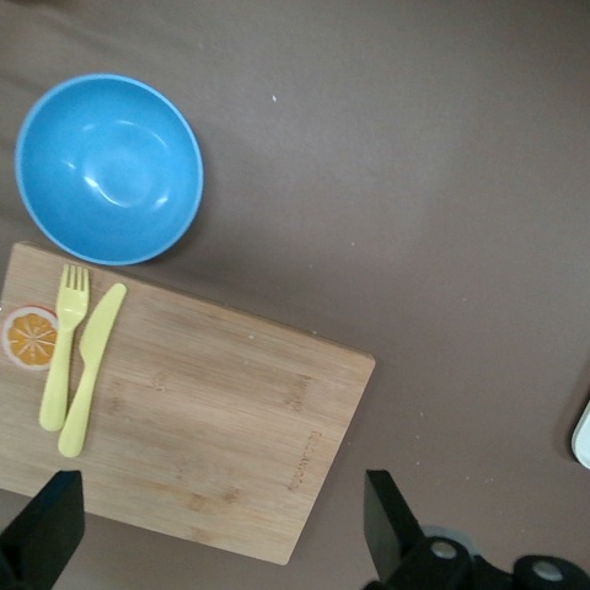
**Is the board located at (189, 418) located at the right of the gripper, in this picture?**
No

**How far away along the pointing direction is the board located at (189, 418) from the gripper fingertips in inches?**
10.6 inches

